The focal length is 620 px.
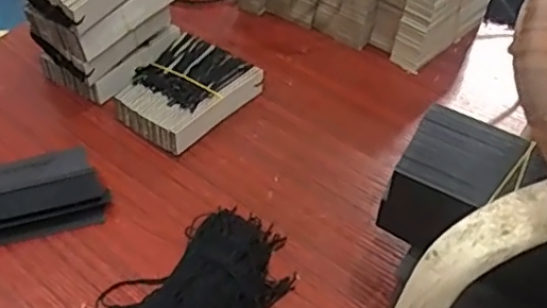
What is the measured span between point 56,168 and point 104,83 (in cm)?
11.4

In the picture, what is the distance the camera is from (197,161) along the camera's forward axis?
2.004 feet

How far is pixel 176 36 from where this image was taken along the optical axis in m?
0.702

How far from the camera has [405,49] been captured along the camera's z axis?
0.701m

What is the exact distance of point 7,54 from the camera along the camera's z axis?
66.8 cm

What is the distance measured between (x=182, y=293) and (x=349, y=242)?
6.10 inches

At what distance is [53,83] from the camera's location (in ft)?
2.216

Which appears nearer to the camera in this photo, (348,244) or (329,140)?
(348,244)

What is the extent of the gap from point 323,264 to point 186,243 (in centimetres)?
11.6

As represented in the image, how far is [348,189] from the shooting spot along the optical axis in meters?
0.586

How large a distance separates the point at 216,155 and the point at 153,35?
0.161 m

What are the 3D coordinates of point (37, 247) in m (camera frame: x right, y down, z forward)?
(-0.211, 0.084, 0.530)

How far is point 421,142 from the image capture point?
0.439 metres

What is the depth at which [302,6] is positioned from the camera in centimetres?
74.1

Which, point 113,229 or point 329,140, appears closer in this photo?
point 113,229

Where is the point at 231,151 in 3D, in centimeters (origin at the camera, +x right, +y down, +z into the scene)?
(-4.5, -0.3, 62.0)

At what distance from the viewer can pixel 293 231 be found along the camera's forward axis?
1.824 ft

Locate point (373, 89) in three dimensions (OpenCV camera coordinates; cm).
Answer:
(10.3, -7.1, 69.7)

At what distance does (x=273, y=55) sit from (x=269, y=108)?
3.53 inches

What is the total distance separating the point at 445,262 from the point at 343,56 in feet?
1.583
